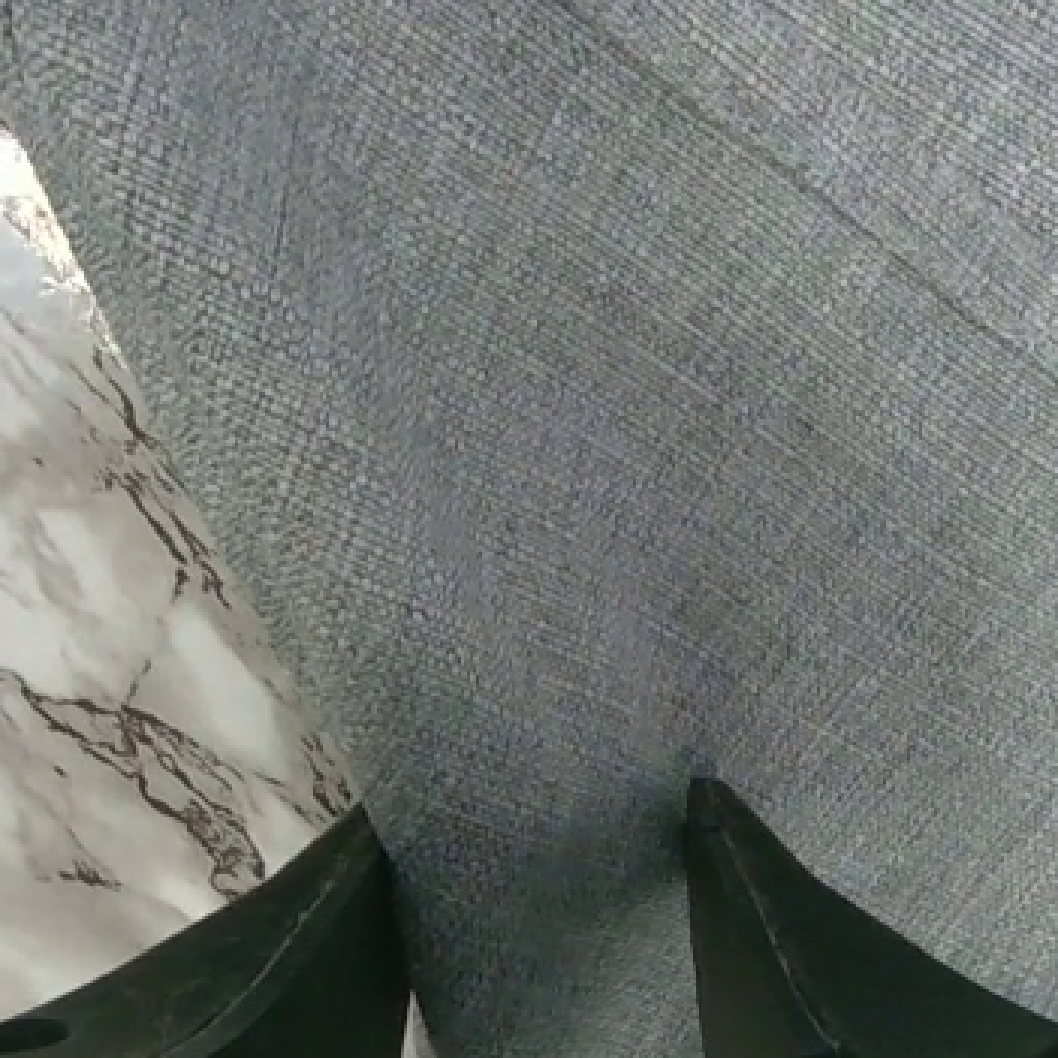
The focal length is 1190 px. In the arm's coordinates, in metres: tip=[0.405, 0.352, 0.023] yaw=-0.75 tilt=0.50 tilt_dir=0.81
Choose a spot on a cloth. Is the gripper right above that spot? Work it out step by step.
Cloth: at (935, 381)
Spot straight below the gripper: (550, 807)
Offset right in the picture ~ 0.042 m
Offset up in the picture ~ 0.053 m
Picture right, in the arm's axes = (cos(yaw), sin(yaw)) = (cos(-0.75), sin(-0.75)) = (0.732, -0.682)
Picture up, in the arm's axes = (-sin(yaw), cos(yaw)) = (0.682, 0.732)
Move = offset right * picture right + offset up * picture up = 0.042 * (0.732, -0.682) + 0.053 * (0.682, 0.732) = (0.067, 0.010) m
New position = tip + move = (0.405, 0.352) + (0.067, 0.010) = (0.472, 0.362) m
Length of the move = sqrt(0.067**2 + 0.010**2) = 0.068 m
Lined up (within 0.02 m)? 0.068 >= 0.02, so no
